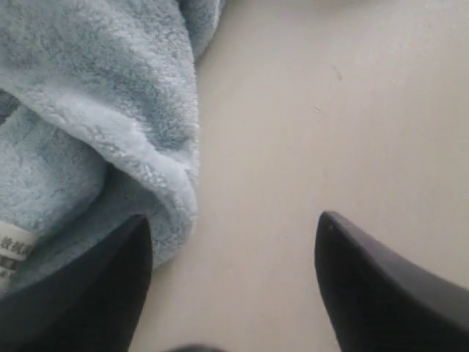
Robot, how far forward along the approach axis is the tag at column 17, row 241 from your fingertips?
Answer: Roughly 10 mm ahead of the tips.
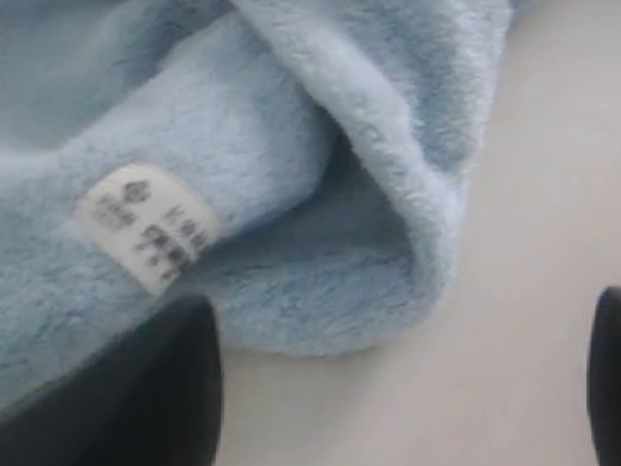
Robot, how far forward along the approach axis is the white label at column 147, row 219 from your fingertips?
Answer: Roughly 61 mm ahead of the tips.
